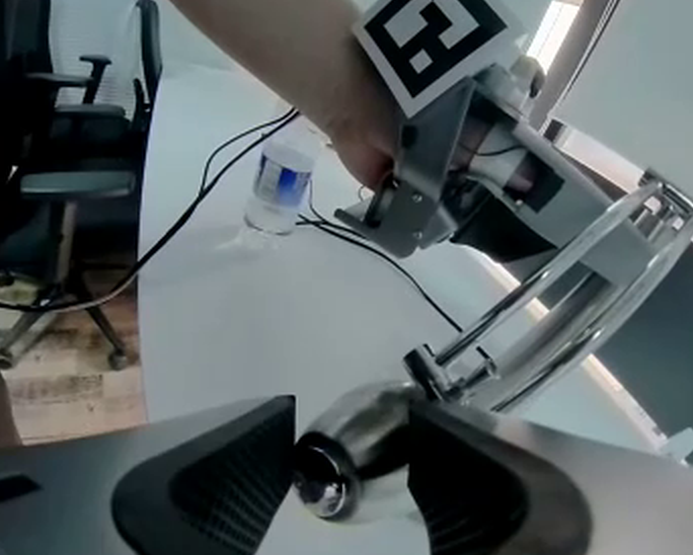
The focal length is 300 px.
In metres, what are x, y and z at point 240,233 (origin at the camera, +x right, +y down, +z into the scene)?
(-0.140, -0.056, 0.388)

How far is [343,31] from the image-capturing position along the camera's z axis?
14.3cm

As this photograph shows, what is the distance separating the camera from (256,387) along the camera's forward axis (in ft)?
0.814

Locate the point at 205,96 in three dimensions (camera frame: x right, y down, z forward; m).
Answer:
(-0.463, -0.581, 0.851)

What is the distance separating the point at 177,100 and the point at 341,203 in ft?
2.081

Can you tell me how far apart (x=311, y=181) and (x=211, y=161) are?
0.627 feet

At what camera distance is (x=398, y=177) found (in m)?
0.162

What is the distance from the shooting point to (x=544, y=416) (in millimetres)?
327

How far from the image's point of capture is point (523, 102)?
130 millimetres

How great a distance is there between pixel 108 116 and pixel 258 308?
1145mm

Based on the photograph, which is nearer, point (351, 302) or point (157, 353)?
point (157, 353)

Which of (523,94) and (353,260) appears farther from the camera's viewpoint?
(353,260)

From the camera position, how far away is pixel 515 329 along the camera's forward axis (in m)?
0.450

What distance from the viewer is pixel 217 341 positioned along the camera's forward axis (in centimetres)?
26.6

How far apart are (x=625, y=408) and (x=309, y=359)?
0.515 metres

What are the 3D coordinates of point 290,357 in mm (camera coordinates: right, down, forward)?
(-52, 75, 283)

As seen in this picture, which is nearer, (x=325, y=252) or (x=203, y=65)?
(x=325, y=252)

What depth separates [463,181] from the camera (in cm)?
15.7

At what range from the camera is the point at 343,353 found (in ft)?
1.008

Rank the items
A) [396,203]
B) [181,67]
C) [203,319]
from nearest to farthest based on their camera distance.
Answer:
1. [396,203]
2. [203,319]
3. [181,67]

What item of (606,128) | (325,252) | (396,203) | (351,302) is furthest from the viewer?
(606,128)

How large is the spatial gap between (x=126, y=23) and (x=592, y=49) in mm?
1498

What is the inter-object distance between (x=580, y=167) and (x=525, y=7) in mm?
601
